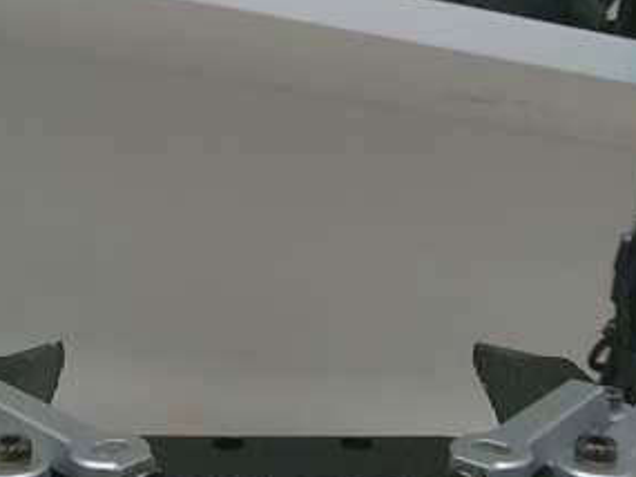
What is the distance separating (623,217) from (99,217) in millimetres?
364

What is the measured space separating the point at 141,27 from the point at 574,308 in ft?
1.249

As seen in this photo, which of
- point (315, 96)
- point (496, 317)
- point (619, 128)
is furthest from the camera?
point (496, 317)

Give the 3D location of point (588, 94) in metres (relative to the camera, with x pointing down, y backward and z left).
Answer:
(-0.067, -0.412, -0.124)

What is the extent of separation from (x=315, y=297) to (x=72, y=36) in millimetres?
235

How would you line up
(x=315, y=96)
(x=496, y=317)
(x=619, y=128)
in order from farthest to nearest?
(x=496, y=317)
(x=315, y=96)
(x=619, y=128)

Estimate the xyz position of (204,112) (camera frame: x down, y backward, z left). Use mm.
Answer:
(-81, -553, 73)

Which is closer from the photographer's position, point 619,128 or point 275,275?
point 619,128

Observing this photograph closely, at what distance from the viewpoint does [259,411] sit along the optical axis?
582 mm

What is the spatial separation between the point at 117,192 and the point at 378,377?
0.701ft

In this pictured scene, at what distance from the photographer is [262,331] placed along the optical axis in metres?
0.578

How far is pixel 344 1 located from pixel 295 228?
26.3cm

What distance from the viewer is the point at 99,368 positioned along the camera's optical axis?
21.76 inches

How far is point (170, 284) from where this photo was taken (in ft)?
1.834

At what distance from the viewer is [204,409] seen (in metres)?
0.573

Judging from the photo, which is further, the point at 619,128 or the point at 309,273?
the point at 309,273

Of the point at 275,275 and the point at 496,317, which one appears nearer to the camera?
the point at 275,275

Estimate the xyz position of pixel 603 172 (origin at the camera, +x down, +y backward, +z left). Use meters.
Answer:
(-0.048, -0.630, -0.198)

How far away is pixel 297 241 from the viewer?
1.896ft

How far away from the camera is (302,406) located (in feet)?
1.936

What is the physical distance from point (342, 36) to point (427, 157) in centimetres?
25.6

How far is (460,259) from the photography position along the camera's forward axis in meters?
0.609

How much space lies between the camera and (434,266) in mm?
604
